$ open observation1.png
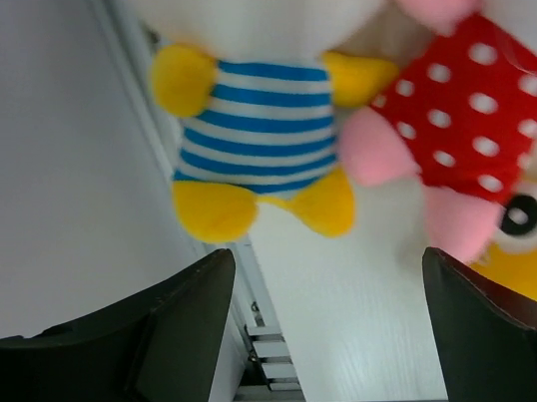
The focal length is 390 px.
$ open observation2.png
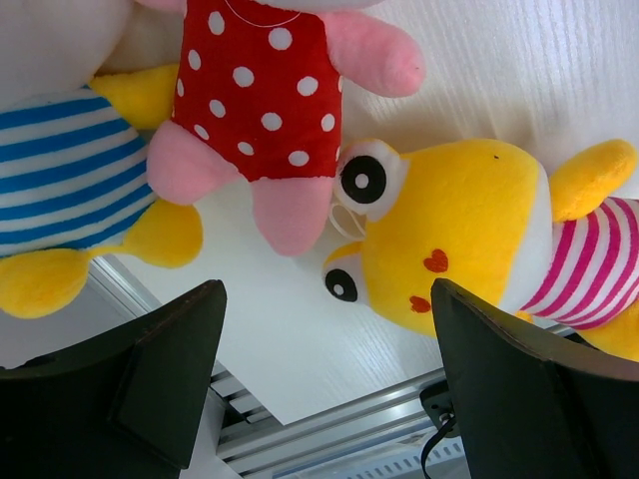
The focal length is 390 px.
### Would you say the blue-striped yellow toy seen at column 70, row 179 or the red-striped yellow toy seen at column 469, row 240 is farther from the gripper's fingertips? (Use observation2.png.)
the blue-striped yellow toy

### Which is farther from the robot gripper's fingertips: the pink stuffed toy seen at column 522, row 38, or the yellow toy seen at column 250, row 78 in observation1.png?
the pink stuffed toy

